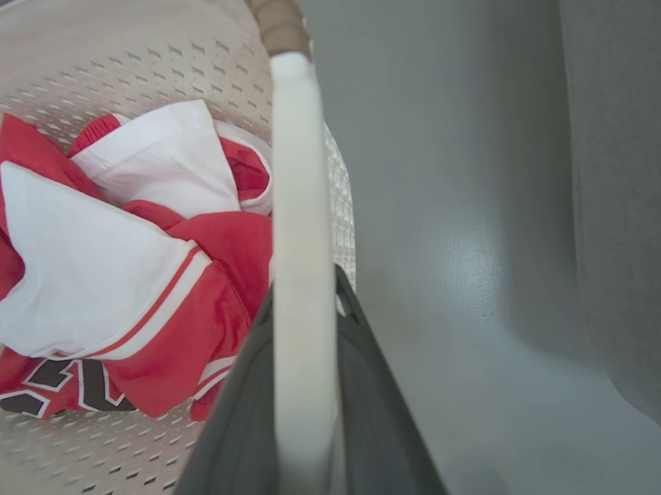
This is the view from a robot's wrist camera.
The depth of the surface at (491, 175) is 229 millimetres.
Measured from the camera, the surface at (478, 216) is 232 millimetres away.
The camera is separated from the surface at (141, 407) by 201 millimetres.
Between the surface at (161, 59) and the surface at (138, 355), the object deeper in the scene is the surface at (138, 355).
